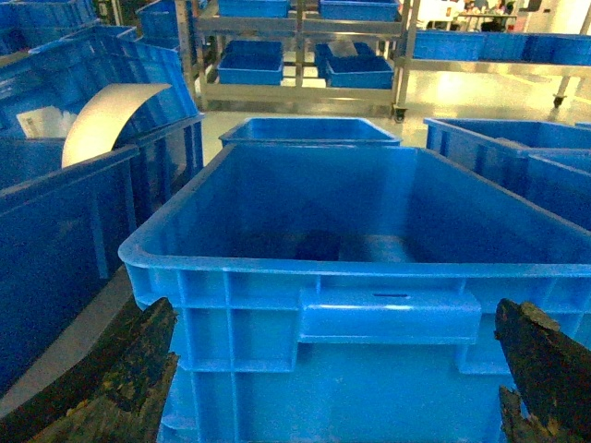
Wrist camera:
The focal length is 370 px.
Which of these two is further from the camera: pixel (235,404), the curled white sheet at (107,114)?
The curled white sheet at (107,114).
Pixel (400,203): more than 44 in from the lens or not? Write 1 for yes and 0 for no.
0
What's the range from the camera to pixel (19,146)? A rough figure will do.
22 in.
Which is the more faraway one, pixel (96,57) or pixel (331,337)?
Pixel (96,57).
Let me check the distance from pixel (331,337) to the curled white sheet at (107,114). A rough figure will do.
19 in.
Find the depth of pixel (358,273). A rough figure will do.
8 in.
